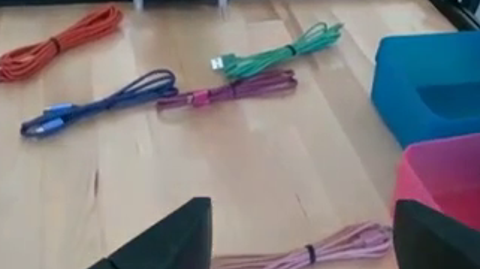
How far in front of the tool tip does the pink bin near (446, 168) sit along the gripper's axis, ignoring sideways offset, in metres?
Roughly 0.282 m ahead of the tips.

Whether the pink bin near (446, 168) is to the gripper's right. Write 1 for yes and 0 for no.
1

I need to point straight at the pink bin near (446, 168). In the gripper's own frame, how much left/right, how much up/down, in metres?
It's 0.144 m right and 0.115 m down in the gripper's frame.

